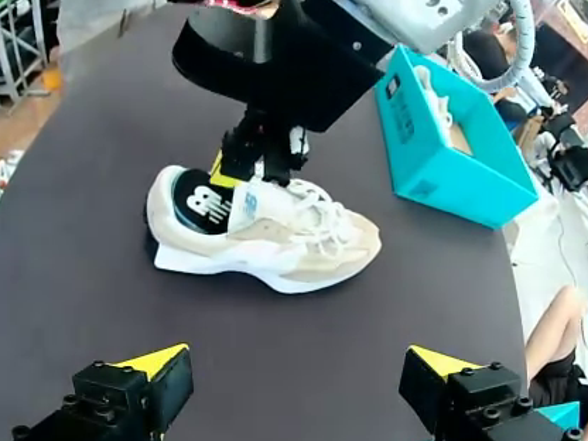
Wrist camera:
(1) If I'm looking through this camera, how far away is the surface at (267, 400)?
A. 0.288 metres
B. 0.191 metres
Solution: A
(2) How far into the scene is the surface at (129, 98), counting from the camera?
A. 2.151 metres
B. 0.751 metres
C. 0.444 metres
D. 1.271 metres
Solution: C
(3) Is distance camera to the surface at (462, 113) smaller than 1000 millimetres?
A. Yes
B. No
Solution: A
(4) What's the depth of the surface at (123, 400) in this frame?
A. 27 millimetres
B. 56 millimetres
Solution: B
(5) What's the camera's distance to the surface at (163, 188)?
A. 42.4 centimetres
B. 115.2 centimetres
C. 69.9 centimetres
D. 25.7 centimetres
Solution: D
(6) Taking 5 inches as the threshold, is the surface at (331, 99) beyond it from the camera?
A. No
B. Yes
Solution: B
